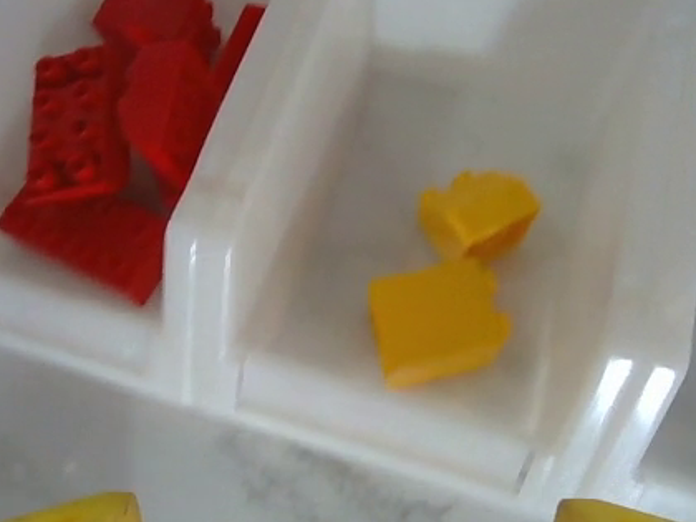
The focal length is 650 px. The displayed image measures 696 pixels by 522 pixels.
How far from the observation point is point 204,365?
20.2 centimetres

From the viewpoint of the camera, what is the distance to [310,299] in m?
0.252

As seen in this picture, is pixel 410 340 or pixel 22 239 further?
pixel 22 239

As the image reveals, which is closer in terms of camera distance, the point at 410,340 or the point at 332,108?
the point at 410,340

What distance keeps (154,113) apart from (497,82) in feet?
0.467

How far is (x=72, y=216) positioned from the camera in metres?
0.249

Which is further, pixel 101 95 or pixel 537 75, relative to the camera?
pixel 537 75

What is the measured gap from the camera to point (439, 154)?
27.6 cm

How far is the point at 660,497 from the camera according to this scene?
0.631ft

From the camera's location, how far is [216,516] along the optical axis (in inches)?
8.92

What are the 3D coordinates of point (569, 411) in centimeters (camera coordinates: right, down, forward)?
(6.1, 4.2, 17.9)

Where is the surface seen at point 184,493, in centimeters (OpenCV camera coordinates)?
(-5.8, 8.3, 23.0)

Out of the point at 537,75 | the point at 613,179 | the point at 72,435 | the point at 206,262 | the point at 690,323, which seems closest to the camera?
the point at 690,323

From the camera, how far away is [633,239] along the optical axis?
0.174 metres

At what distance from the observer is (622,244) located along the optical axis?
17.6 centimetres

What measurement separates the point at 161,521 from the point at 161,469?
0.018 m

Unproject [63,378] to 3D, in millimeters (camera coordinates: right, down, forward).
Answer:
(-110, 45, 249)

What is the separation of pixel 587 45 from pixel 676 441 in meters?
0.147

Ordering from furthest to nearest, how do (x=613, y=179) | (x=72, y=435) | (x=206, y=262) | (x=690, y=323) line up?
(x=72, y=435), (x=613, y=179), (x=206, y=262), (x=690, y=323)

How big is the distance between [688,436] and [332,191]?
0.160m

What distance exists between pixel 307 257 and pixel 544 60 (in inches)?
4.79

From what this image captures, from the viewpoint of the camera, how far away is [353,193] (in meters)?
0.270

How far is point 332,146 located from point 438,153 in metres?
0.050
